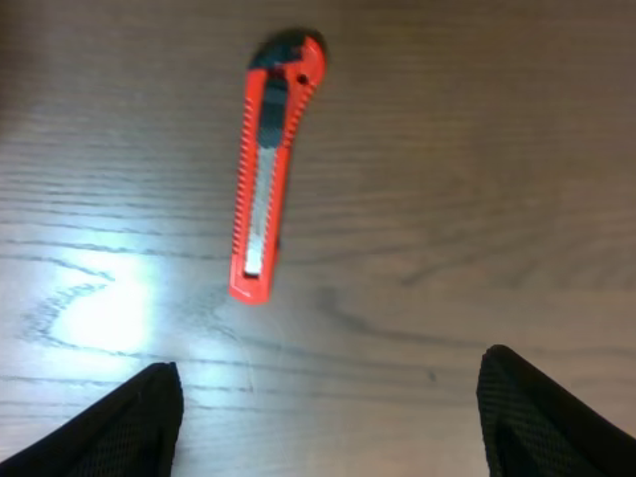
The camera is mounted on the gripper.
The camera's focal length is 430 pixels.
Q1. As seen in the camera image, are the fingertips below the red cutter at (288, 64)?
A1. yes

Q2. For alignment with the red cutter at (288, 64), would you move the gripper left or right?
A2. left

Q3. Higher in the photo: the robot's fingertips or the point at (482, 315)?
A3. the point at (482, 315)

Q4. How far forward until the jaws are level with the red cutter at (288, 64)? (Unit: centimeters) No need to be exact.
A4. 15

